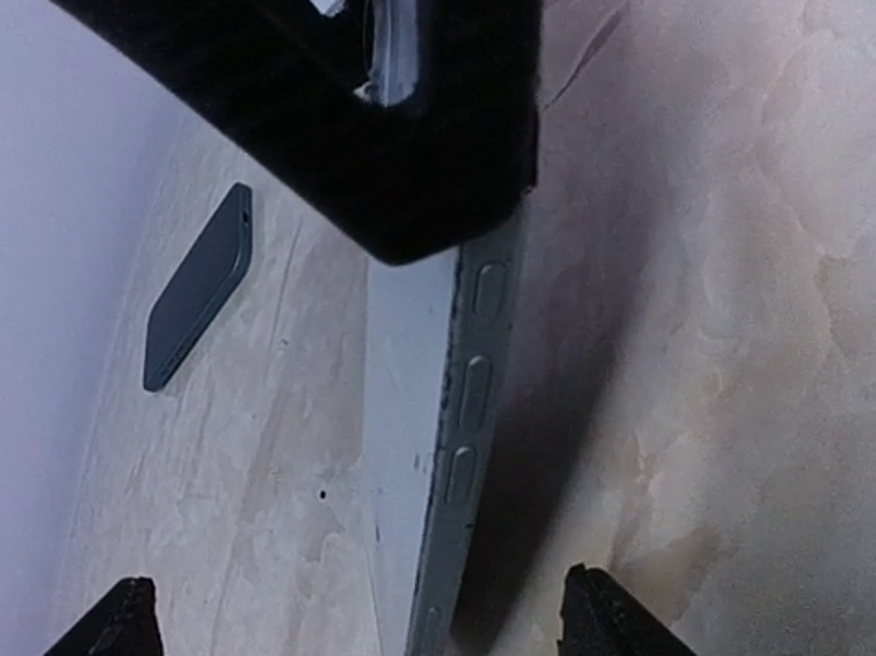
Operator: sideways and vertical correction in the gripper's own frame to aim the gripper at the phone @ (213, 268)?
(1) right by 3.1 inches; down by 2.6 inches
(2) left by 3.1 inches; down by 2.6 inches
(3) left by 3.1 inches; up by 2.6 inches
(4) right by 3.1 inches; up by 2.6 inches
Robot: 2
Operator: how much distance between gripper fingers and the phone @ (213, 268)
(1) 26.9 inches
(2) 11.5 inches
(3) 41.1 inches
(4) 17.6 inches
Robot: 2
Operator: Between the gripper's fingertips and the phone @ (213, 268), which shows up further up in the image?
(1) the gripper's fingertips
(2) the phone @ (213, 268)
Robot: 2
